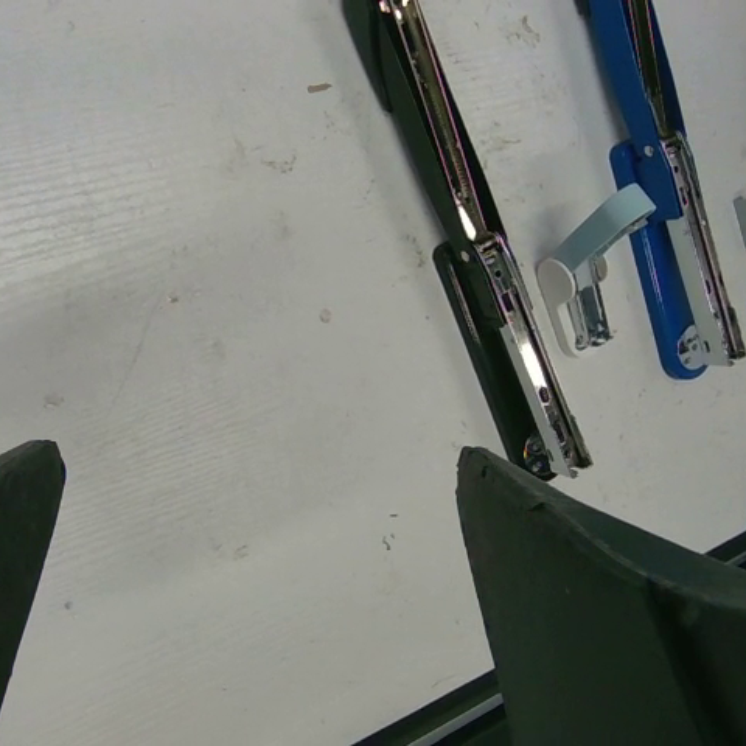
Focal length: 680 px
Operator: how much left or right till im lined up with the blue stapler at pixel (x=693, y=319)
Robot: 24.9 cm to the right
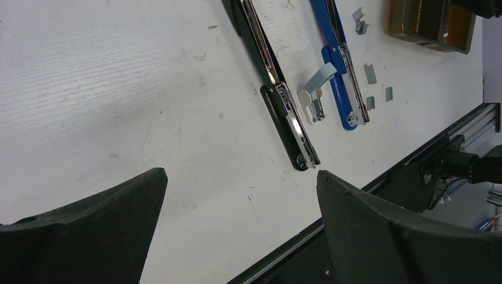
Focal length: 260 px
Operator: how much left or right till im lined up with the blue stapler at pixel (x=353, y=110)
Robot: 17.9 cm to the right
